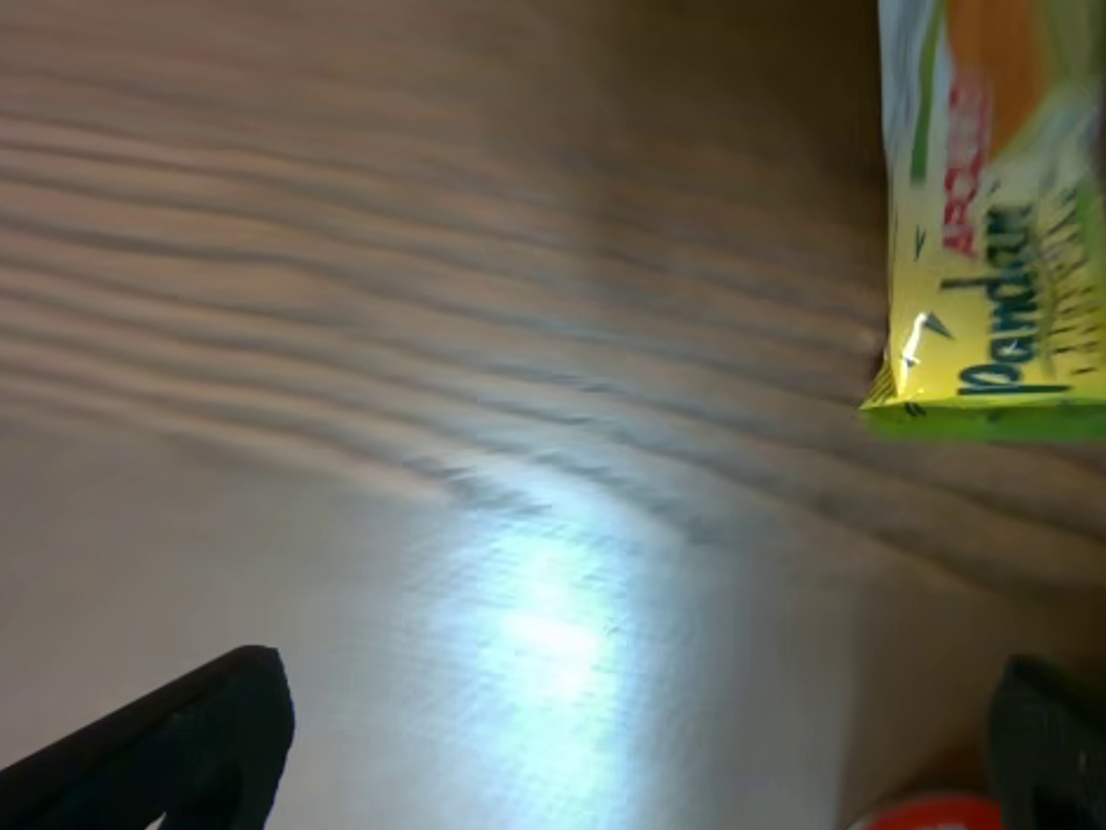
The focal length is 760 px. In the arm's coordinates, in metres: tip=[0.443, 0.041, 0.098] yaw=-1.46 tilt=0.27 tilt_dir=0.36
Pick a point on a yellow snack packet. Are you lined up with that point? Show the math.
Yellow snack packet: pixel (997, 365)
Going straight down, the gripper lands at: (655, 478)
Gap right in the picture ≈ 0.072 m
Gap up in the picture ≈ 0.032 m
Picture right, in the arm's axes = (cos(yaw), sin(yaw)) = (cos(-1.46), sin(-1.46)) = (0.111, -0.994)
Picture up, in the arm's axes = (-sin(yaw), cos(yaw)) = (0.994, 0.111)
Move = gap right × picture right + gap up × picture up = 0.072 × (0.111, -0.994) + 0.032 × (0.994, 0.111) = (0.040, -0.068) m
New position = tip + move = (0.443, 0.041) + (0.040, -0.068) = (0.483, -0.027) m
Distance to move = √(0.040² + (-0.068)²) = 0.079 m
Lined up (within 0.02 m)? 0.079 ≥ 0.02, so no
